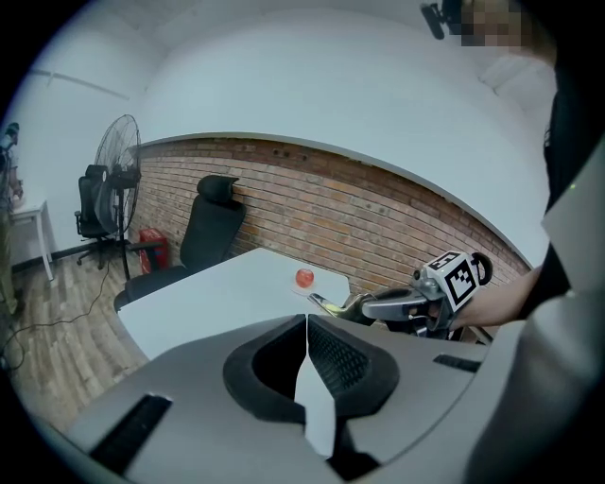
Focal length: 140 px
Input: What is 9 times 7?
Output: 63
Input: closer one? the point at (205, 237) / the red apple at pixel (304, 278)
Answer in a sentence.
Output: When the point at (205, 237) and the red apple at pixel (304, 278) are compared by distance to the camera, the closer is the red apple at pixel (304, 278).
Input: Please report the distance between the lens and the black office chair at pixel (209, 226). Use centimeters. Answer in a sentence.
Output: The z-distance from the camera to the black office chair at pixel (209, 226) is 81.5 cm.
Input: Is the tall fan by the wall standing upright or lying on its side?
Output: The fan is standing upright on the floor.
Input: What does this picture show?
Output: A wide-angle view past a gripper shows a white table with a round red object on it, a person's arm with a marker-covered device, office chairs, a large fan and a low brick wall.
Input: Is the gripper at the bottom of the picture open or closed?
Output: Mostly closed, tips together
